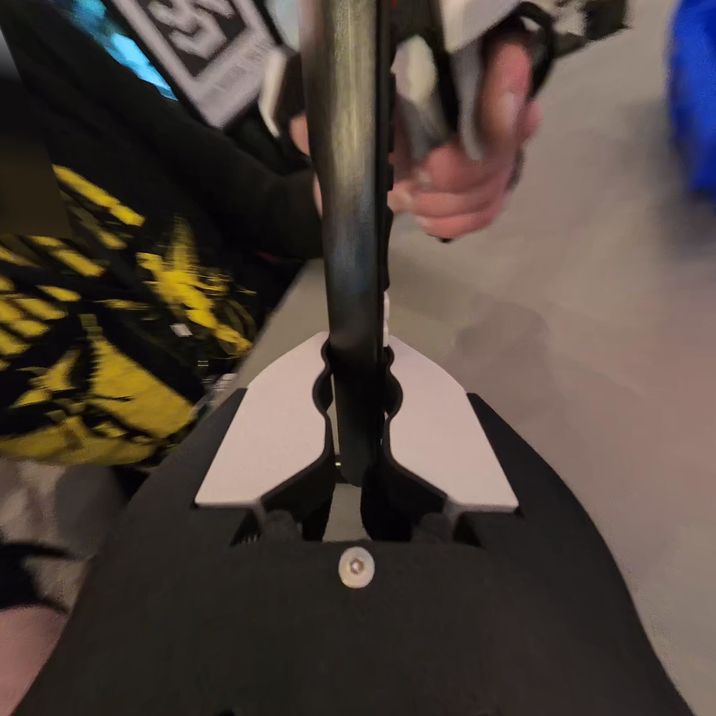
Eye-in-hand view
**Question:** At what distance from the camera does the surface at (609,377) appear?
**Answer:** The depth is 17.0 centimetres.

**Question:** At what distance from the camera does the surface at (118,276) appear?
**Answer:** The depth is 29.2 centimetres.

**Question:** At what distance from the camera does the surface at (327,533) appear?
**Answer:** The depth is 19.9 centimetres.

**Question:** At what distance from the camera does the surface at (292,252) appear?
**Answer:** The depth is 39.9 centimetres.

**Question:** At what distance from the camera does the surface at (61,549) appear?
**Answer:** The depth is 34.1 centimetres.

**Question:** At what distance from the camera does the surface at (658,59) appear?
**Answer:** The depth is 31.2 centimetres.

